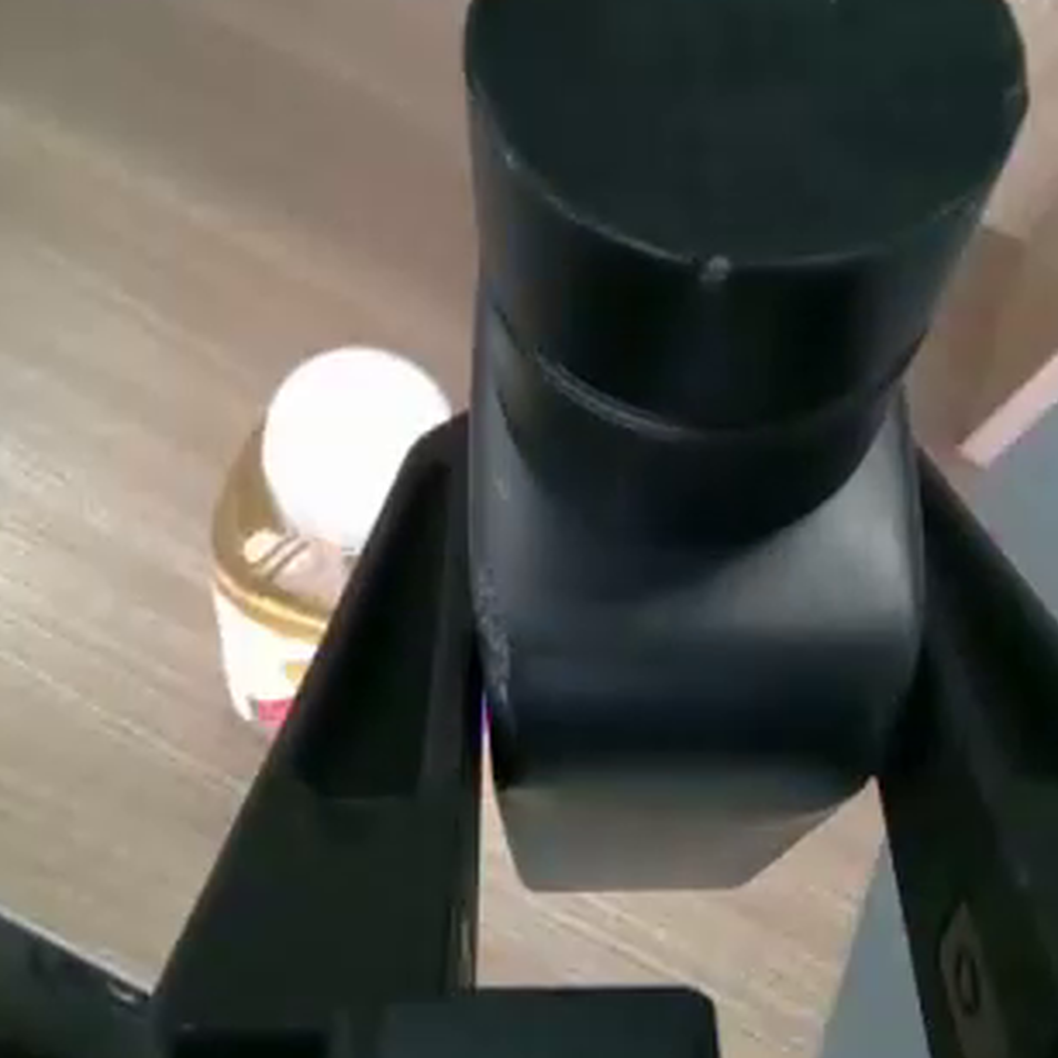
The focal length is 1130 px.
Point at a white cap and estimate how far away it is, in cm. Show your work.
Location: (360, 404)
Edge pixels: (286, 520), (393, 356)
Size in the image = √((393 - 286)² + (520 - 356)²) = 196 px
Physical size ≈ 4.1 cm
Distance from the camera = focal length × physical size / size in the image = 1130 × 4.1 / 196 = 23.6 cm
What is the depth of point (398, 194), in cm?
50.9
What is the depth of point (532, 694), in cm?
8.7
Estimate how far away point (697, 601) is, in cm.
8.4
